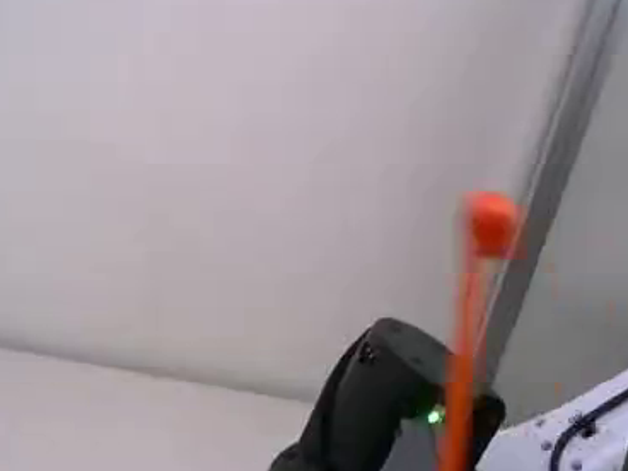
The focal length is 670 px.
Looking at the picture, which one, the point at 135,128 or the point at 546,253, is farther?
the point at 546,253

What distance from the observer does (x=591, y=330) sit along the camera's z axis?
973 mm

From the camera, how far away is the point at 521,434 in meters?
0.36

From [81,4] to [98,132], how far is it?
6.19 inches

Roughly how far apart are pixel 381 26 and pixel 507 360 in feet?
1.67

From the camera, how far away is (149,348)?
0.96 meters

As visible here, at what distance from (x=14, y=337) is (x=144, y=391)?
8.14 inches

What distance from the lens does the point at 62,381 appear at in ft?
2.98

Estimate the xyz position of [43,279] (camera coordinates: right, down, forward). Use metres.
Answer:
(-0.377, 0.060, 0.917)

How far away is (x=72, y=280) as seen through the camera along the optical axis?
36.23 inches

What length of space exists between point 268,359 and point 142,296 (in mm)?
204

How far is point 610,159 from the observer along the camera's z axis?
34.55 inches

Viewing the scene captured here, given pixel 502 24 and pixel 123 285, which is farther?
pixel 123 285

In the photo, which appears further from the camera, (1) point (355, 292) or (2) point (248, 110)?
(1) point (355, 292)

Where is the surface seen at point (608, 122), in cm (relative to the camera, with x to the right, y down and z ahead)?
(37.7, -14.6, 85.9)

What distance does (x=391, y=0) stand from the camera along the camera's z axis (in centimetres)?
80.9

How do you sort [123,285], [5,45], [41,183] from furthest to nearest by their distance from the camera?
[123,285]
[41,183]
[5,45]

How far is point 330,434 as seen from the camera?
30.8 centimetres

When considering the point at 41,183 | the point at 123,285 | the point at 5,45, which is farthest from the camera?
the point at 123,285

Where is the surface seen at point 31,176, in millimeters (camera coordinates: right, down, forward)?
(-372, -78, 863)

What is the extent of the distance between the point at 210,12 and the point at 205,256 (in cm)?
32.2

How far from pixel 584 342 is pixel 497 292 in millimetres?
174

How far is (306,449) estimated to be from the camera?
326 mm
